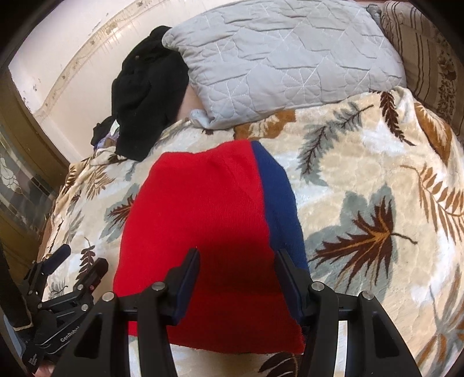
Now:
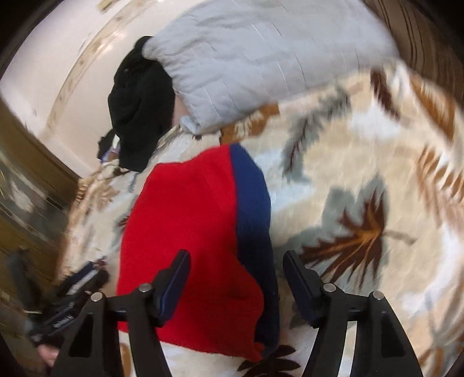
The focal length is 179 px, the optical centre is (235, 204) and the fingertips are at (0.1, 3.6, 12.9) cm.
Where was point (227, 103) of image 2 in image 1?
[246, 102]
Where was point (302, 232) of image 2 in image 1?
[323, 229]
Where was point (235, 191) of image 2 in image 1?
[261, 184]
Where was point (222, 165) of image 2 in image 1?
[247, 158]
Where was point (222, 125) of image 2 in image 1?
[237, 123]
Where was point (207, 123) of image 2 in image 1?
[223, 118]
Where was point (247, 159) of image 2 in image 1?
[268, 156]
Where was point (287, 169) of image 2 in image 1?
[305, 171]
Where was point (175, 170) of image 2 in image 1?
[187, 159]
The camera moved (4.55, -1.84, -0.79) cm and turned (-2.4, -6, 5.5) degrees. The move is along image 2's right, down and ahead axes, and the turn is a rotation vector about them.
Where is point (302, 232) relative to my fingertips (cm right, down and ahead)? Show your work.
Same point in image 1: (323, 229)
Lens distortion: too large to triangulate
Depth by eye ≈ 17.4 cm
Right of the camera ≈ 7.0 cm
Down from the camera ≈ 2.8 cm
Offset = (right, down, depth) − fingertips = (7.0, 2.8, 17.4) − (0.1, 3.6, 12.9) = (6.9, -0.8, 4.5) cm
Would the fingertips close on that exact spot? no
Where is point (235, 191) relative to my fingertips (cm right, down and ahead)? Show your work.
Same point in image 1: (261, 184)
Lens distortion: small
Without the rotation = (261, 184) rotated by (2.4, 6, -5.5) degrees = (278, 172)
Parallax in x = 278 − 235 = 43 px
Pixels from centre = 278 − 235 = 43 px
Depth = (focal length × move right − pixels from centre × move ahead) ÷ parallax = (179 × 4.55 − 43 × (-0.79)) ÷ 43 = (814.45 − (-33.97)) ÷ 43 = 848.42 ÷ 43 = 19.7 cm
Right of the camera = (x − centre x) × depth ÷ focal length = (235 − 235) × 19.7 ÷ 179 = 0.0 cm
Down from the camera = (y − centre y) × depth ÷ focal length = (191 − 204) × 19.7 ÷ 179 = -1.4 cm
Offset = (right, down, depth) − fingertips = (0.0, -1.4, 19.7) − (0.1, 3.6, 12.9) = (-0.1, -5.0, 6.8) cm
Would the fingertips close on that exact spot? no
